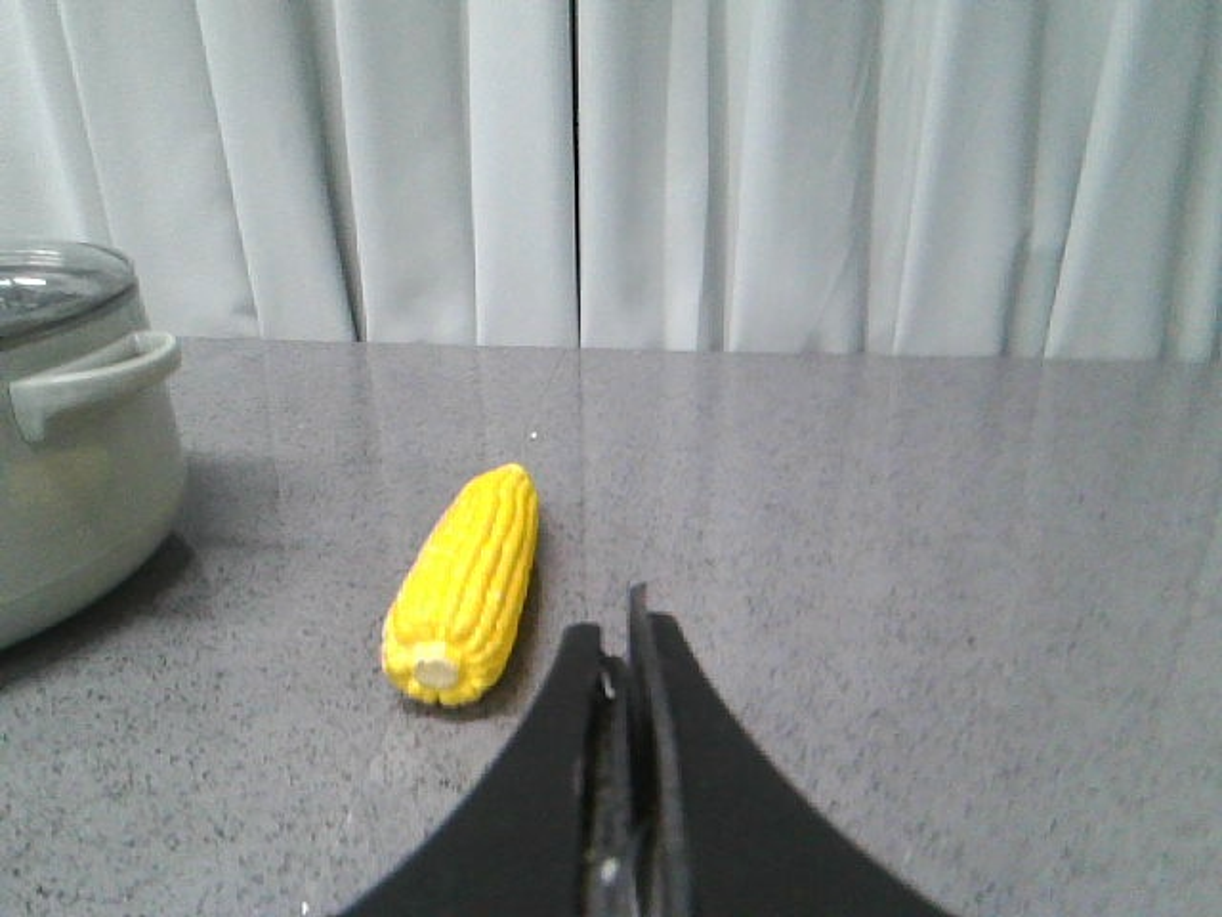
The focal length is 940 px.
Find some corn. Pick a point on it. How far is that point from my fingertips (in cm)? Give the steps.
Where the fingertips would meet: pixel (628, 694), depth ~ 11.7 cm
Corn: pixel (451, 619), depth ~ 35.9 cm
Ahead = object depth - fingertip depth = 35.9 - 11.7 = 24.2 cm
Right of the fingertips ~ -6.1 cm
Down from the fingertips ~ 3.8 cm
Distance = sqrt(ahead**2 + right**2 + down**2) = sqrt(24.2**2 + (-6.1)**2 + 3.8**2) = 25.2 cm
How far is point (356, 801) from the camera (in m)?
0.33
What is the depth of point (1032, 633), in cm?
42.3
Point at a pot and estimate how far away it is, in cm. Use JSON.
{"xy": [90, 453], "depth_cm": 40.0}
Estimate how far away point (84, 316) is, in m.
0.40
